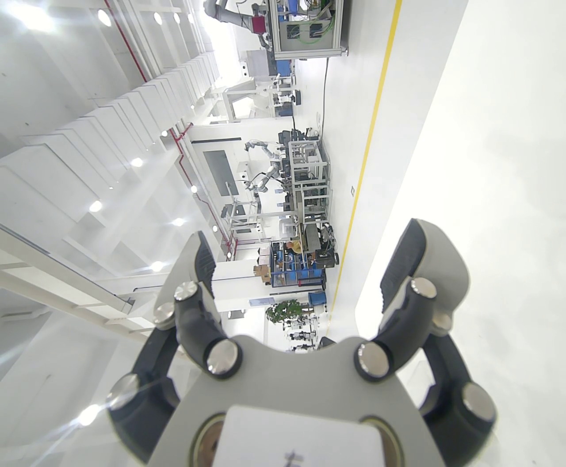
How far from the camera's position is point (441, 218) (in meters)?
0.30

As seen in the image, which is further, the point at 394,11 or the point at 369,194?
the point at 369,194

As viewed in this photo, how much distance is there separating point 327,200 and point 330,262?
1358mm

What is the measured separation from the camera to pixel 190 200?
242.94 inches

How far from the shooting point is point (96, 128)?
10.343 feet

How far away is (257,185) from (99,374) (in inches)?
190.46

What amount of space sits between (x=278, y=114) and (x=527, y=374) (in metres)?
7.05

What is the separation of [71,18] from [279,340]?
876.1 centimetres

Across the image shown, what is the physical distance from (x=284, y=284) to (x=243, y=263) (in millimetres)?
1452

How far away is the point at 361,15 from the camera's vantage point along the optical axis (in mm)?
2002

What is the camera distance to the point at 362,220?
259.8 cm

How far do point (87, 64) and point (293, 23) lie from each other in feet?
12.55

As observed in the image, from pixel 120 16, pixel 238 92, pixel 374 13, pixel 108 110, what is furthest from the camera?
pixel 238 92

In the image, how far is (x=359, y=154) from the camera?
2479mm

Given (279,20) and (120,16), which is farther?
(120,16)

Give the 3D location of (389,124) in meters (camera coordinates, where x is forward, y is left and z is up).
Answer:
(1.732, -0.793, 0.828)

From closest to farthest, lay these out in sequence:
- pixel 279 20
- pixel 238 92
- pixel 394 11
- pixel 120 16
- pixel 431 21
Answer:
pixel 431 21 < pixel 394 11 < pixel 279 20 < pixel 120 16 < pixel 238 92

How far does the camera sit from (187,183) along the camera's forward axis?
6.14 metres

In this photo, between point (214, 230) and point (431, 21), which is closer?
point (431, 21)

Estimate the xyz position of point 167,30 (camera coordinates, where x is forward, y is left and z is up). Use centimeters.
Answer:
(466.1, 313.3, 444.4)

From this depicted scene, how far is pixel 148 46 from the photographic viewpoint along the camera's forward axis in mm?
4130

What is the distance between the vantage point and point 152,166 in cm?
467.3

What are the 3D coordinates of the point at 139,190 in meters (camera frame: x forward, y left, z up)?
(4.127, 3.380, 0.577)
